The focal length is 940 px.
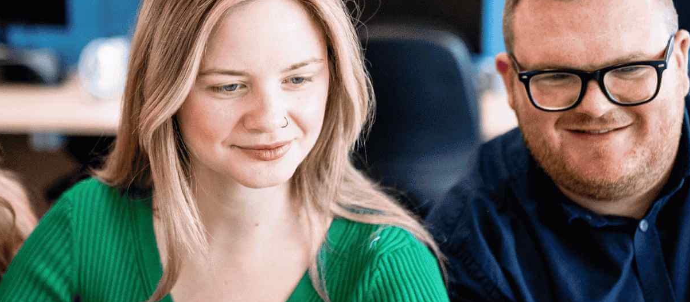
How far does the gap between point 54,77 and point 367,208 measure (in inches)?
82.6

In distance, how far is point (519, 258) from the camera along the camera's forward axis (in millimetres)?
1144

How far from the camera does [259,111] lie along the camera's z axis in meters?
0.90

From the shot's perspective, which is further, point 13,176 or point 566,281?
point 13,176

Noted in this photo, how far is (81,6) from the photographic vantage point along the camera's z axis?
10.3ft

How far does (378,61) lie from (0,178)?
114cm

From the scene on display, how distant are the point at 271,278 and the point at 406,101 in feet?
4.16

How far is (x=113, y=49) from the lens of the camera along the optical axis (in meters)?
2.84

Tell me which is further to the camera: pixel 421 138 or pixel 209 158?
pixel 421 138

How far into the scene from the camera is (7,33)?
3115 millimetres

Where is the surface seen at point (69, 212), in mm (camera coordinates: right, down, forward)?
(-317, 70, 1067)

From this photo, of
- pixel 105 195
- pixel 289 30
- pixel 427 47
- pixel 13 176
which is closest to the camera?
pixel 289 30

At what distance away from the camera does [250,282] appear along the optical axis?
1044mm

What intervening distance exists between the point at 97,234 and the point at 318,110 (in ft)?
1.02

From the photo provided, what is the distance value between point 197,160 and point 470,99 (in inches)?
52.3

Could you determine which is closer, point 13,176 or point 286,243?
point 286,243

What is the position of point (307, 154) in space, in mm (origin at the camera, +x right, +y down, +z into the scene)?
(-41, 4, 1031)

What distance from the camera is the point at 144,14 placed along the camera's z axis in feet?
3.16

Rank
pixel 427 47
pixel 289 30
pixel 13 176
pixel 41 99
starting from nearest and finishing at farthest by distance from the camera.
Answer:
pixel 289 30
pixel 13 176
pixel 427 47
pixel 41 99

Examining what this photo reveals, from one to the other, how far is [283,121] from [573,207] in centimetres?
41

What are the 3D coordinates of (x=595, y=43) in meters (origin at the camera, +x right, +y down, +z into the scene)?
(0.27, -0.12, 1.03)

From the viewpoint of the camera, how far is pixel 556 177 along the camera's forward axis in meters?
1.12

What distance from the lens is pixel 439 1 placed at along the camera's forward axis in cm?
298
